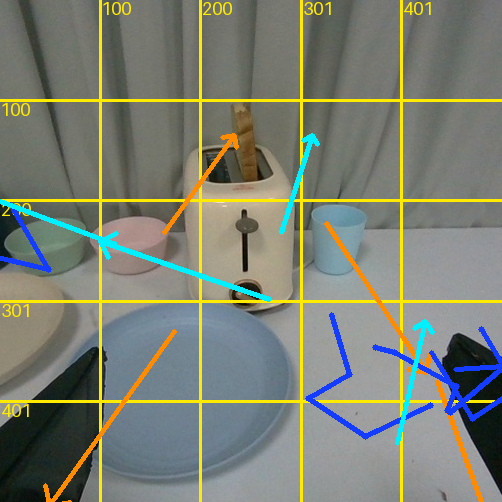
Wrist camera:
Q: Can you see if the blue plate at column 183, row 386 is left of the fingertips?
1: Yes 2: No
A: 1: Yes
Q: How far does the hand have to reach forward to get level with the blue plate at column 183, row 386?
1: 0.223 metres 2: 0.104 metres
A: 1: 0.223 metres
